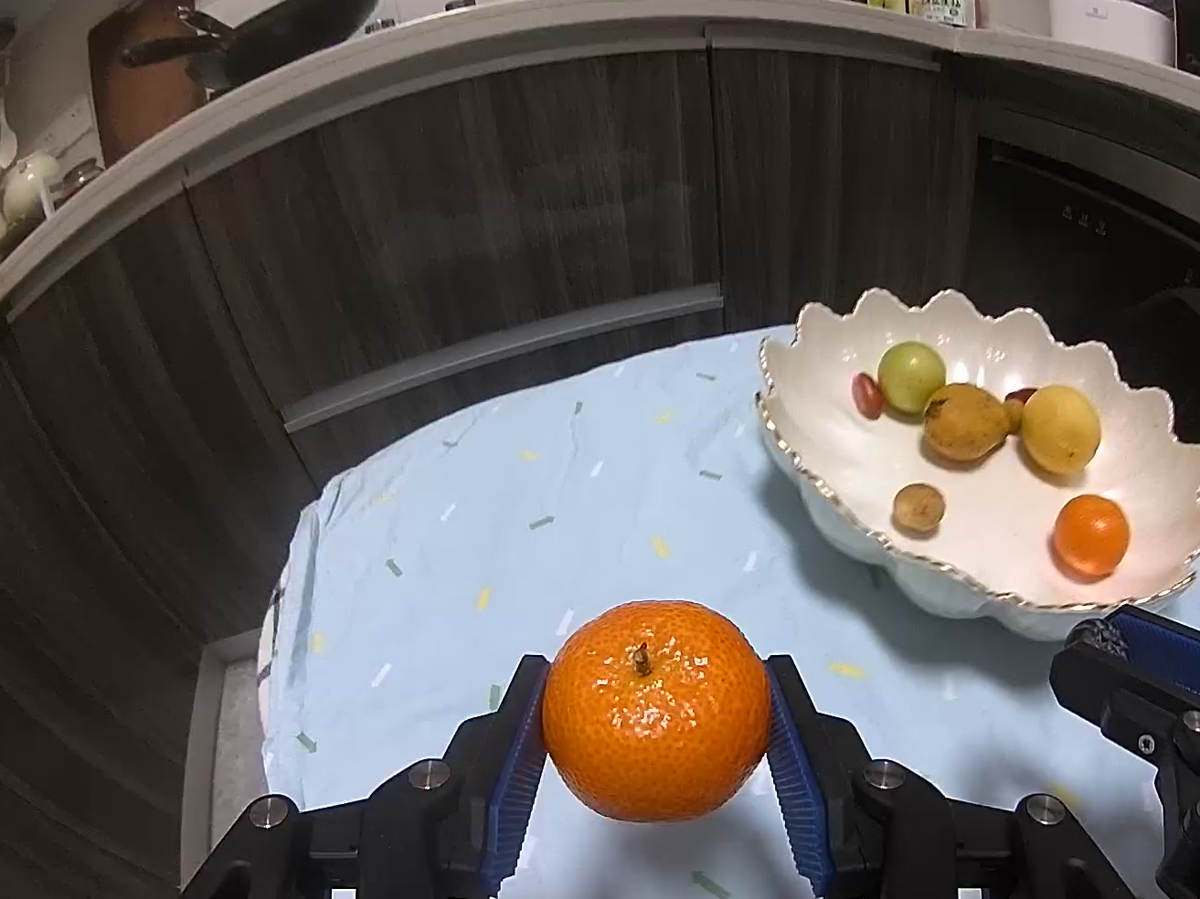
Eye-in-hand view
**Hey, which is nearer the camera, the light blue cloth seen at 536,509 or the large orange mandarin seen at 659,690?**
large orange mandarin

**What depth does the camera see the white scalloped bowl seen at 989,562 at? (in centimetres) Digits only.**
25.8

**Edge to edge, how wide is the large orange mandarin seen at 659,690? (in centimetres) Digits only.**
4.3

